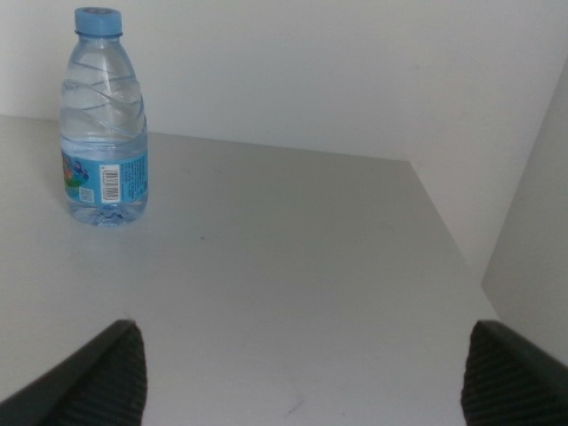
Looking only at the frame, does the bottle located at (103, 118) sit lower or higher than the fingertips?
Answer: higher
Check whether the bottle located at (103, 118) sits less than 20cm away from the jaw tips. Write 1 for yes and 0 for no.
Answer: 0
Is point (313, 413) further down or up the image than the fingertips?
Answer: down
